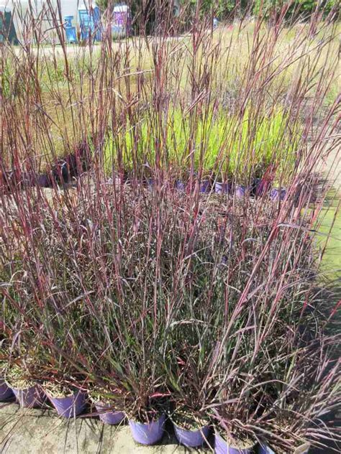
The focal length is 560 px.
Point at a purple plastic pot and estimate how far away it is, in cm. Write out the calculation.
Location: (70, 404)
Edge pixels: (55, 407), (85, 401)
Size in the image = sqrt((85 - 55)**2 + (407 - 401)**2) = 31 px
Physical size ~ 15.0 cm
Distance = focal length * physical size / size in the image = 560 * 15.0 / 31 = 271.0 cm
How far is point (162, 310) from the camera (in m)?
2.65
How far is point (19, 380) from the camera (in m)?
2.80
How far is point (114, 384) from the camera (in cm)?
256.5
